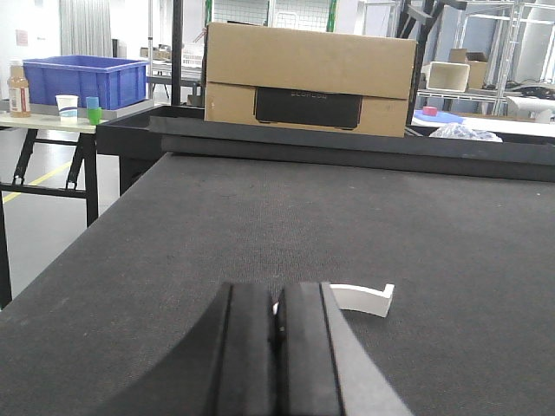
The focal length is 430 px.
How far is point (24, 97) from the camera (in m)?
1.404
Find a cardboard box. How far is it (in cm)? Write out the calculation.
Pixel: (270, 77)
Edge pixels: (206, 71), (409, 88)
Apparent span = sqrt((409 - 206)^2 + (88 - 71)^2) = 204 px
Physical span ≈ 45.6 cm
Distance from the camera = focal length * physical span / apparent span = 430 * 45.6 / 204 = 96.1 cm
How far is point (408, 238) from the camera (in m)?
0.606
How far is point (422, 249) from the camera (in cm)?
57.7
